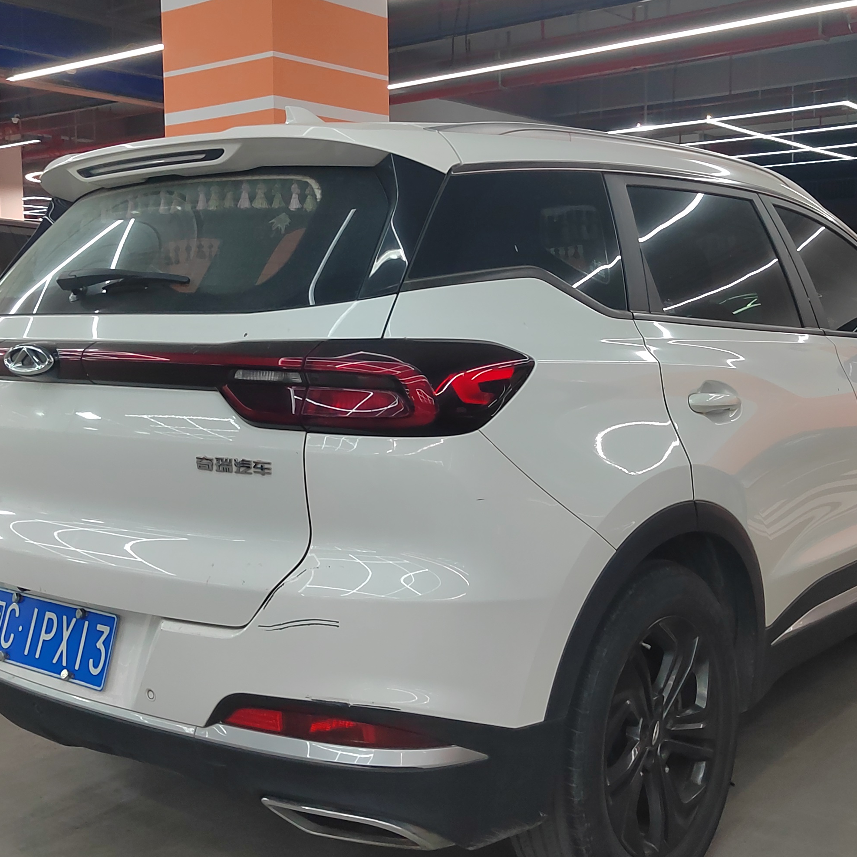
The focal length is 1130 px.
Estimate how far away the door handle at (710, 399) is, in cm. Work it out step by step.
Edges: (688, 394), (740, 404)
Actual span ≈ 11.6 cm
Apparent span = √((740 − 688)² + (404 − 394)²) = 53 px
Distance from the camera = focal length × actual span ÷ apparent span = 1130 × 11.6 ÷ 53 = 247.3 cm
